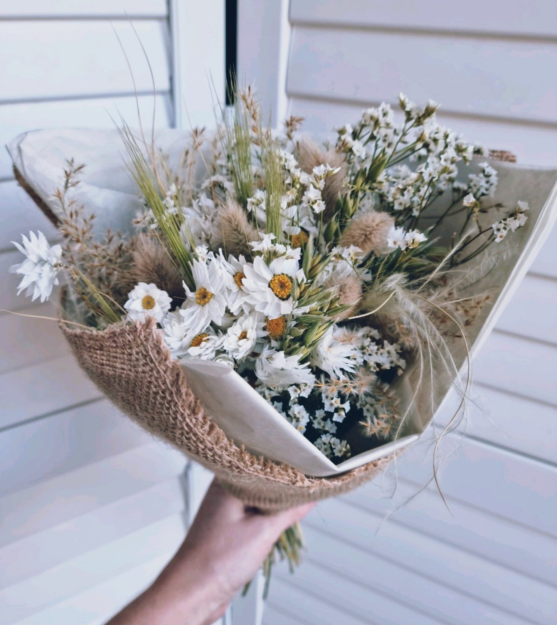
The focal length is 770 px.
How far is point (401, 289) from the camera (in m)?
0.556
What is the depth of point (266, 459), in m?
0.551
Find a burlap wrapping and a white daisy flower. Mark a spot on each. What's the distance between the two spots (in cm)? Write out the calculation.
Burlap wrapping: at (187, 422), depth ≈ 52.5 cm
White daisy flower: at (204, 297), depth ≈ 51.8 cm
Difference across the image ≈ 8.5 cm
Depth difference = 52.5 − 51.8 = 0.7 cm
Straight-line distance = √(difference across the image² + depth difference²) = √(8.5² + 0.7²) = 8.5 cm
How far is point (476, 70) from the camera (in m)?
0.753
